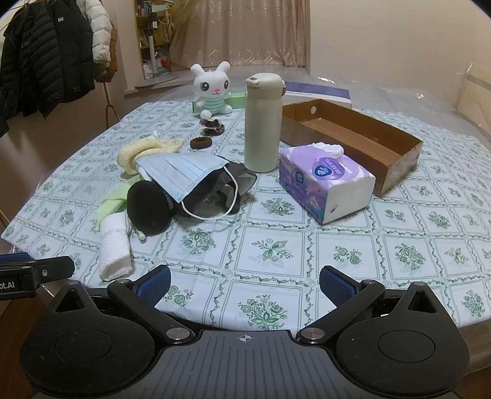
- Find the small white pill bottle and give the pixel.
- I don't see any small white pill bottle in this image.
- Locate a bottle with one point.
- x=262, y=123
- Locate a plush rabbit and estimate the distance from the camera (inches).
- x=212, y=91, 25 inches
